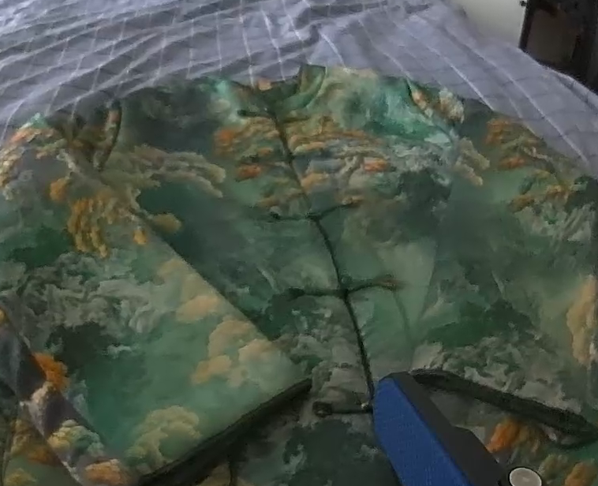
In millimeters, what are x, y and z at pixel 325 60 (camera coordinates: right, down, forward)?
(53, -288, 742)

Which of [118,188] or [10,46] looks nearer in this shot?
[118,188]

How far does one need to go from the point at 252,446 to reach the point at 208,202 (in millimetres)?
225

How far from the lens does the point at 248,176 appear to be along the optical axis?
45.3 centimetres

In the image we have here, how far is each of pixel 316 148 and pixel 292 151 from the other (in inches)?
1.02

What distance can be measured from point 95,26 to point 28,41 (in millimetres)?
138

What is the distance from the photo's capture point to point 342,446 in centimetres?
26.4

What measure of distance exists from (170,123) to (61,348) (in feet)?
1.034

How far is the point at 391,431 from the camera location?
0.105m

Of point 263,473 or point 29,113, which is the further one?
point 29,113

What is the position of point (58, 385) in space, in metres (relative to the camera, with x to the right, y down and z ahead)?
(-0.129, 0.081, 0.236)

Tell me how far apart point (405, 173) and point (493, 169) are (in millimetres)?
91

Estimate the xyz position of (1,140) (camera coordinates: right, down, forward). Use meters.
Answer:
(-0.350, -0.125, 0.493)

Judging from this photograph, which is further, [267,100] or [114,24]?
[114,24]

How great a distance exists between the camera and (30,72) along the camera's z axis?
654mm

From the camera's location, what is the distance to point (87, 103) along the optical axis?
55.7cm

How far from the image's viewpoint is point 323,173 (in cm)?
46.8

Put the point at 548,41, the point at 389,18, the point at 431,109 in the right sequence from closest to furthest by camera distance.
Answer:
1. the point at 431,109
2. the point at 389,18
3. the point at 548,41

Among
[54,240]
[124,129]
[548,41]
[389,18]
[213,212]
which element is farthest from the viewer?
[548,41]

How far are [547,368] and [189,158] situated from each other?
1.197ft

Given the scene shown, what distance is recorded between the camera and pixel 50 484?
220mm

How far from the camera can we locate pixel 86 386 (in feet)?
0.786

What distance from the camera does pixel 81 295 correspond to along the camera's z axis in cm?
28.0
